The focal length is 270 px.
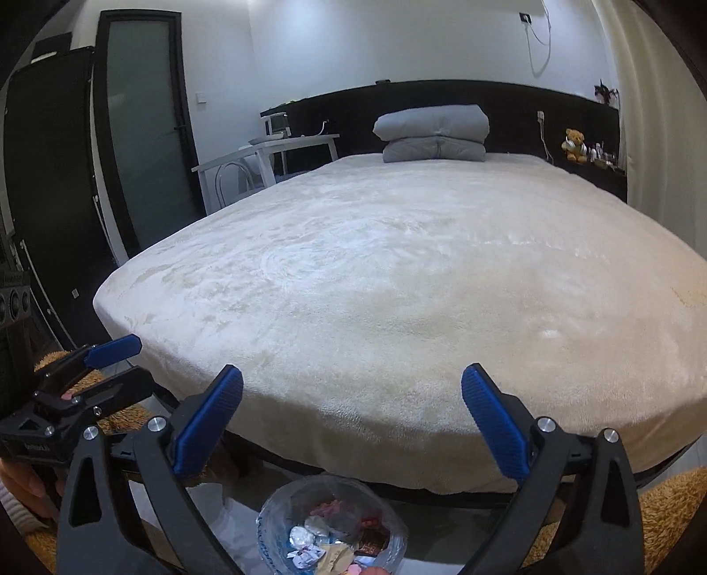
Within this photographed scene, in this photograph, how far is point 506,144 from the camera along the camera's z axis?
59.43 inches

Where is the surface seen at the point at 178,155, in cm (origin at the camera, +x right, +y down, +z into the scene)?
(-110.6, -89.1, 132.7)

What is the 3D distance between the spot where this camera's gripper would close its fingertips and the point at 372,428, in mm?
110

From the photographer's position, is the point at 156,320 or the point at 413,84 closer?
the point at 156,320

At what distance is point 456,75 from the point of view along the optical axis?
4.551 feet

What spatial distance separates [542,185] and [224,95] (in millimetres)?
2171

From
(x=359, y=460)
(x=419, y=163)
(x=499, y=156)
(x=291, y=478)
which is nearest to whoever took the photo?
(x=359, y=460)

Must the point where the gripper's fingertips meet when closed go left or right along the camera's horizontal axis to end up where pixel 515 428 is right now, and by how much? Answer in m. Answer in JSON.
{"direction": "right", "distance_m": 0.049}

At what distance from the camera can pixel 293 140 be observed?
1.35 meters

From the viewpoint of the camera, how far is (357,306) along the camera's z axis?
27.1cm

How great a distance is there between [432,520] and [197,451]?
58.4 cm

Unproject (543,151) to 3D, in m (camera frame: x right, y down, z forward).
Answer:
(1.417, -1.043, 1.404)

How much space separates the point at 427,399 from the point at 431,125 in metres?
1.56

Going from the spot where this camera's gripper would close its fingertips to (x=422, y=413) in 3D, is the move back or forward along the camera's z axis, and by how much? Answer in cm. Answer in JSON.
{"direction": "forward", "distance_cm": 6.2}

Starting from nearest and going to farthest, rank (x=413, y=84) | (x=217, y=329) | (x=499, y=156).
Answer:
(x=217, y=329) → (x=499, y=156) → (x=413, y=84)

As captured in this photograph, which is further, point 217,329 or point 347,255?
point 347,255

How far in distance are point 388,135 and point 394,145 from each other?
0.239ft

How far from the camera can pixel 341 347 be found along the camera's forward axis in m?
0.24

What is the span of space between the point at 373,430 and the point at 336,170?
138.8cm

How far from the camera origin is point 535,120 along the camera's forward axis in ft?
4.31

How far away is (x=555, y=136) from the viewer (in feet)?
4.26

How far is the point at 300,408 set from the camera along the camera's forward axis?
22.7 centimetres

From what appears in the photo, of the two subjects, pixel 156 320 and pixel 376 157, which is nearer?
pixel 156 320

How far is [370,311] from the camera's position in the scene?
26.3cm

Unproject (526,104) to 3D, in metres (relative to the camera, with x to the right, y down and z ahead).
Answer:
(1.271, -1.362, 1.281)

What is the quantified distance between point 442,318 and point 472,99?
78.89 inches

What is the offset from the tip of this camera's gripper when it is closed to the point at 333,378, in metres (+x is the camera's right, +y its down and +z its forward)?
(-0.015, 0.036, 0.096)
